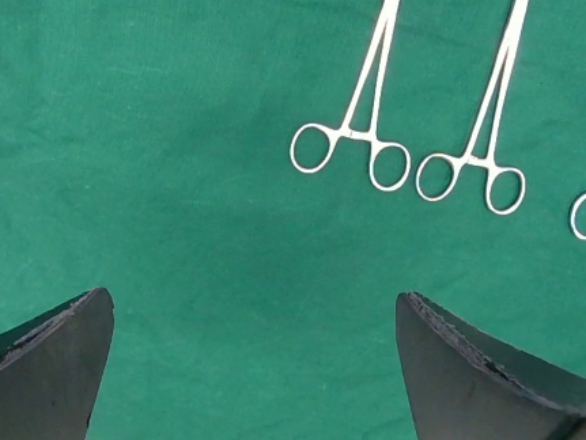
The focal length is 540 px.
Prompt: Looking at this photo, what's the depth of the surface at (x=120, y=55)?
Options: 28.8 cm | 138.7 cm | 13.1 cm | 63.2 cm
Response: 28.8 cm

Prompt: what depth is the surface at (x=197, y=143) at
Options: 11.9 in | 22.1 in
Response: 11.9 in

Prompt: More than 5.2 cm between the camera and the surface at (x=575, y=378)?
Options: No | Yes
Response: Yes

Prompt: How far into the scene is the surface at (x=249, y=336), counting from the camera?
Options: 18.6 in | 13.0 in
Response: 13.0 in

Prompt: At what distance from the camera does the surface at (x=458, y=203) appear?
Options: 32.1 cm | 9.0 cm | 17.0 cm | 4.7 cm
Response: 32.1 cm

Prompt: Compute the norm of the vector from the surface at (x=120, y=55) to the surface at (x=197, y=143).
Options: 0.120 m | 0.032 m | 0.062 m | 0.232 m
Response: 0.062 m

